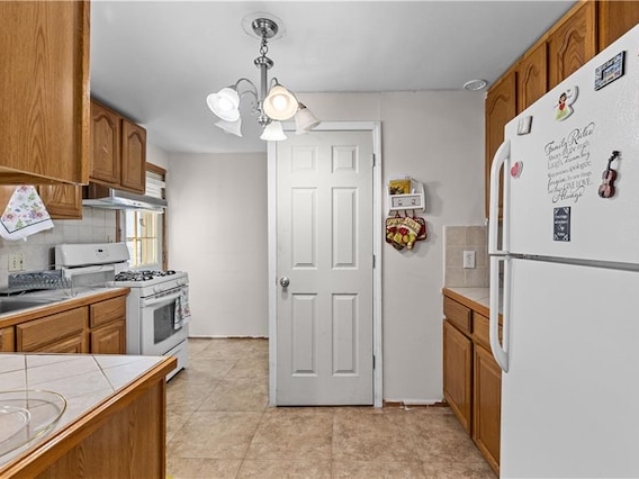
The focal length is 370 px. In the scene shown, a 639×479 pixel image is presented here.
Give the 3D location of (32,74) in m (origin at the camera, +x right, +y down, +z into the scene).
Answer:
(-0.49, -0.28, 0.65)

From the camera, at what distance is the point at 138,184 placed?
3.51 metres

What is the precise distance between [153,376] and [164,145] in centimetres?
387

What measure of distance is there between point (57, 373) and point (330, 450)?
1.65 m

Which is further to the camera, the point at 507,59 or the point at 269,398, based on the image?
the point at 269,398

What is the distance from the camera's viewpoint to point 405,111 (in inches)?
107

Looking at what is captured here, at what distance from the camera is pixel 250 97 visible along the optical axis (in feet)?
9.51

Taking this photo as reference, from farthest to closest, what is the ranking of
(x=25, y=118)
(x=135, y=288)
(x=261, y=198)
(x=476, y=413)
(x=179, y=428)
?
(x=261, y=198), (x=135, y=288), (x=179, y=428), (x=476, y=413), (x=25, y=118)

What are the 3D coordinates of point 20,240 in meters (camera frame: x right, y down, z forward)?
(-2.09, 0.00, 2.63)

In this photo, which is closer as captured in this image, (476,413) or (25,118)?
(25,118)

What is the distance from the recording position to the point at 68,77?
0.73 meters

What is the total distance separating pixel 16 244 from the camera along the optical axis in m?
2.61

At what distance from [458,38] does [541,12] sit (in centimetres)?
40

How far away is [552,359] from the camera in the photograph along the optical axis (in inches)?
39.2

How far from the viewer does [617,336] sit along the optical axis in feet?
2.52

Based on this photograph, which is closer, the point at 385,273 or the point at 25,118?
the point at 25,118

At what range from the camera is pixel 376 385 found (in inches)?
107

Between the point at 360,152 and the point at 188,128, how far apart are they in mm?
1909

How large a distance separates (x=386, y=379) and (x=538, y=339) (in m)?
1.82

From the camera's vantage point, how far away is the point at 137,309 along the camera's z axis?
9.73ft

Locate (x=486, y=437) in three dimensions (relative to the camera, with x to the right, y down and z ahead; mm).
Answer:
(875, 1039, 1915)

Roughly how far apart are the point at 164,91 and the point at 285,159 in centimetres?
103

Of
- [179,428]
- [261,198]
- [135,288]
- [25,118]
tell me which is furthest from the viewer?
[261,198]
